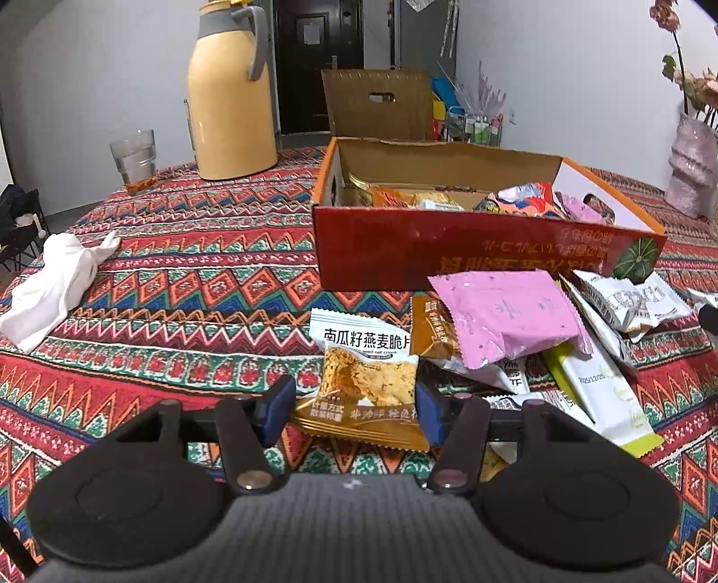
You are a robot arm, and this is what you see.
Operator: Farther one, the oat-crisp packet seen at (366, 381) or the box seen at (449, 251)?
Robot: the box
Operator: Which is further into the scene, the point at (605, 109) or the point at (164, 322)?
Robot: the point at (605, 109)
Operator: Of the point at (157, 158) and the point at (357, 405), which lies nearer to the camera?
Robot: the point at (357, 405)
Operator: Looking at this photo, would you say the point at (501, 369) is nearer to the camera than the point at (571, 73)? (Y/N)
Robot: Y
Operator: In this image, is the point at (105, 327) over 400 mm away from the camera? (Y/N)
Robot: N
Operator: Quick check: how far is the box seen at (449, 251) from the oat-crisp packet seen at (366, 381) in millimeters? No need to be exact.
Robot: roughly 120 mm
